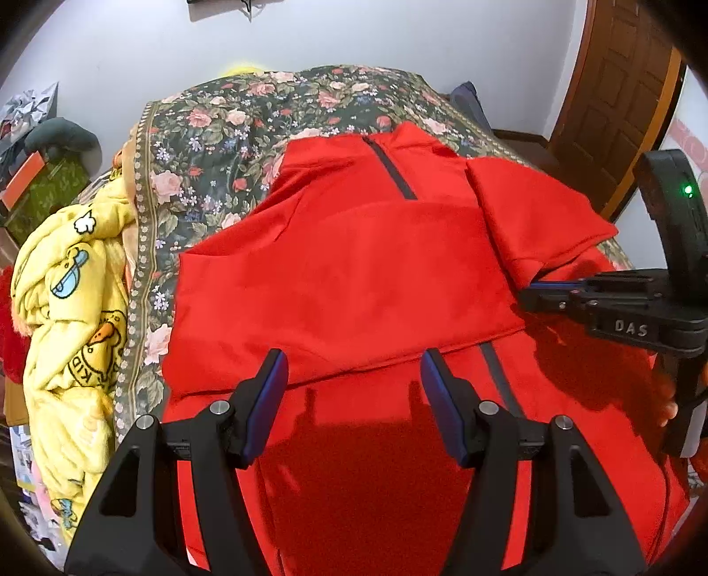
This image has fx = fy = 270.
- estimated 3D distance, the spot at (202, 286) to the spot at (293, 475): 23 cm
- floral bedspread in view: Yes
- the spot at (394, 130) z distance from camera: 34 cm
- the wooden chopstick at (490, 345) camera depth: Not in the image
